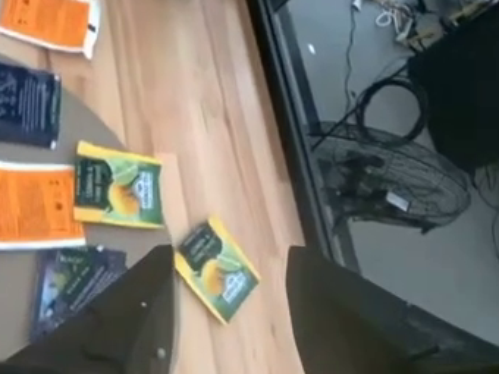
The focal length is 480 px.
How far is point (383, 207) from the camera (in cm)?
127.6
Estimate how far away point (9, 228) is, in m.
0.330
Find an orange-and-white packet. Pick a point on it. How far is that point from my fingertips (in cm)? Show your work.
Where the fingertips would meet: at (236, 265), depth ≈ 10.9 cm
Orange-and-white packet: at (50, 15), depth ≈ 40.9 cm
Ahead = object depth − fingertip depth = 40.9 − 10.9 = 30.0 cm
Right of the fingertips ≈ -13.1 cm
Down from the fingertips ≈ -16.5 cm
Distance = √(ahead² + right² + down²) = √(30.0² + (-13.1)² + (-16.5)²) = 36.7 cm
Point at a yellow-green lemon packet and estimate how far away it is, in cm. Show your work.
Location: (216, 270)
Opposite edges: (189, 235), (242, 300)
Apparent span = √((242 − 189)² + (300 − 235)²) = 84 px
Real span ≈ 7.3 cm
Distance = focal length × real span ÷ apparent span = 480 × 7.3 ÷ 84 = 41.7 cm
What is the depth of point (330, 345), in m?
0.082
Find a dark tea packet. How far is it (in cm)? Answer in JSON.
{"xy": [11, 94], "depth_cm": 36.4}
